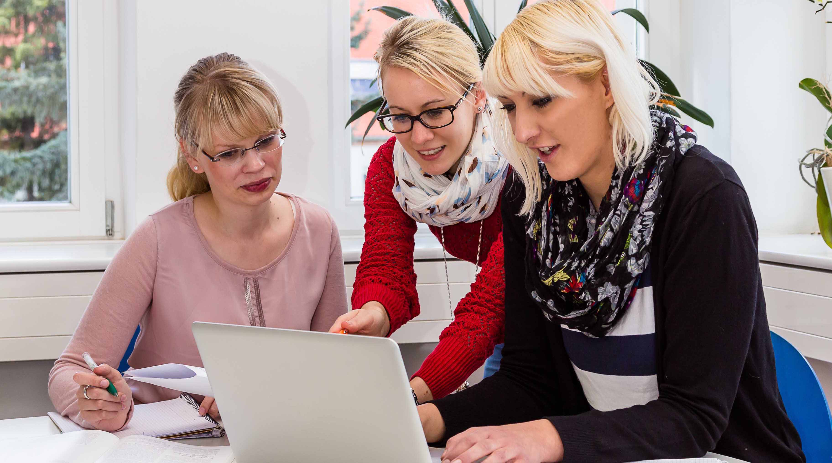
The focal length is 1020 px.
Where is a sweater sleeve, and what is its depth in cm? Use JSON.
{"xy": [108, 318], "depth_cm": 182.8}
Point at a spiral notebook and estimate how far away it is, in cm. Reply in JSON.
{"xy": [159, 421], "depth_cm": 160.7}
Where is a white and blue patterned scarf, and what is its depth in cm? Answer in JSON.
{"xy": [454, 191], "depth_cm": 185.3}
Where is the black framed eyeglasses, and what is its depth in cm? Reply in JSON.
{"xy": [422, 117], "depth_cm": 179.8}
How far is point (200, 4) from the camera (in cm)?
266.2
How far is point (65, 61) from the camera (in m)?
2.778
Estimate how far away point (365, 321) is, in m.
1.759
